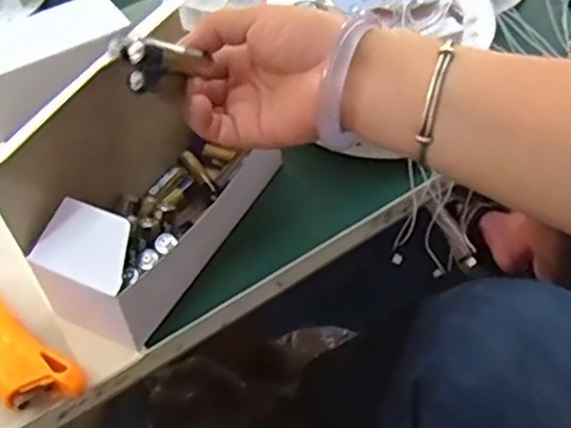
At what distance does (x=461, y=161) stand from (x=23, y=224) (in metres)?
0.23

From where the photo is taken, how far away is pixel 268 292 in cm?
41.7

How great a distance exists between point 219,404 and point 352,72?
22.84 inches

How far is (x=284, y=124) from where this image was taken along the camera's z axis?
1.189ft

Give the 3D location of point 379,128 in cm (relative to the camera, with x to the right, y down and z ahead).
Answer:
(4.7, -4.2, 34.4)

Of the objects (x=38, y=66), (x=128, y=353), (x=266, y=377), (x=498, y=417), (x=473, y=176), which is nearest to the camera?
(x=473, y=176)

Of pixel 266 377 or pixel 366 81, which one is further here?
pixel 266 377

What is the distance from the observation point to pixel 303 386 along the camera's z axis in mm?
850

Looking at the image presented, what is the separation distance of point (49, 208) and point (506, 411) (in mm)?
302

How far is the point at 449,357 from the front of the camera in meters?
0.45

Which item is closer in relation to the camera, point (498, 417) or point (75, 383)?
point (75, 383)

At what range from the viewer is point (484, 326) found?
0.45 m

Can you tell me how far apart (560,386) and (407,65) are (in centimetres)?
22.6

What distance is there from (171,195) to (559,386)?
0.27 m

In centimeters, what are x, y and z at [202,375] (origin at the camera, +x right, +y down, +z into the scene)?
(-9.9, 19.3, 80.7)

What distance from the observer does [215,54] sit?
1.249 feet

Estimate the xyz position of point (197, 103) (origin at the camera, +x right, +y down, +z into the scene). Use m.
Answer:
(-0.048, -0.059, 0.370)

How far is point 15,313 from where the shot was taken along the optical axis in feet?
1.30

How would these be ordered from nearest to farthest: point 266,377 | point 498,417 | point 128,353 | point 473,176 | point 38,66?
point 473,176 < point 128,353 < point 498,417 < point 38,66 < point 266,377

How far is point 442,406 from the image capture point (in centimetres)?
46.0

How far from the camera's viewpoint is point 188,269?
416 millimetres

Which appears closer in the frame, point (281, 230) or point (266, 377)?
point (281, 230)

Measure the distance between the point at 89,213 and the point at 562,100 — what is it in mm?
241
